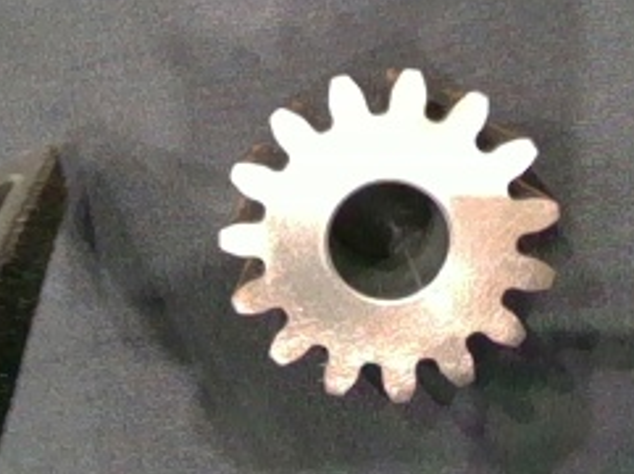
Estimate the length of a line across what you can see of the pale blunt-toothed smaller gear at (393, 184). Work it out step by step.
True size ≈ 3.7 cm
Endpoints: (373, 361), (407, 71)
Size in pixels = √((407 − 373)² + (361 − 71)²) = 292 px
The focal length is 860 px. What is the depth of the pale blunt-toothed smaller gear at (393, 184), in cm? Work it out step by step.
Depth = focal length × true size ÷ size in pixels = 860 × 3.7 ÷ 292 = 10.9 cm
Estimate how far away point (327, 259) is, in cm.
10.9
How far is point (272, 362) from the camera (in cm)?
13.8
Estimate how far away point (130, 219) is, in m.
0.13
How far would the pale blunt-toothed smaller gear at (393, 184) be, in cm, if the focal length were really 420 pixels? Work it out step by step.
Depth = focal length × true size ÷ size in pixels = 420 × 3.7 ÷ 292 = 5.3 cm
